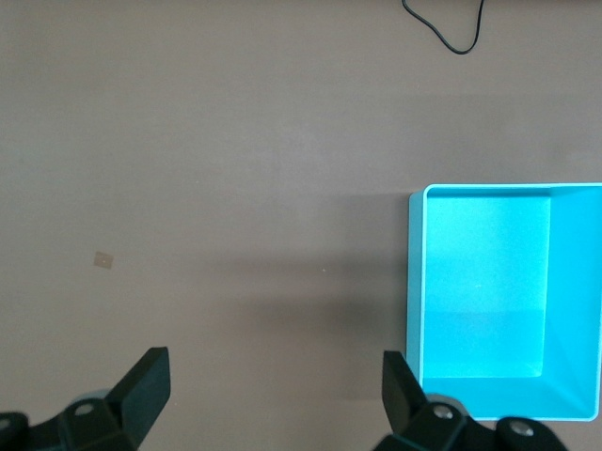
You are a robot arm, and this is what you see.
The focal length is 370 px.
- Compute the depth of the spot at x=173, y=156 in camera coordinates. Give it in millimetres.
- 568 millimetres or so.
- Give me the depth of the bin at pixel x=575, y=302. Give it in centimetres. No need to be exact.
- About 52 centimetres.
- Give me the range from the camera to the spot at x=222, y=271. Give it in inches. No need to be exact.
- Around 23 inches.
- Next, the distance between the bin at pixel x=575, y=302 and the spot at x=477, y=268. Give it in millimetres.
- Roughly 134 millimetres in a straight line.
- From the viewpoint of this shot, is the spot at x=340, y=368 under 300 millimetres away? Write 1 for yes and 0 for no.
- 0
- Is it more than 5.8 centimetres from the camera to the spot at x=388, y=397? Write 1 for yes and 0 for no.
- 1
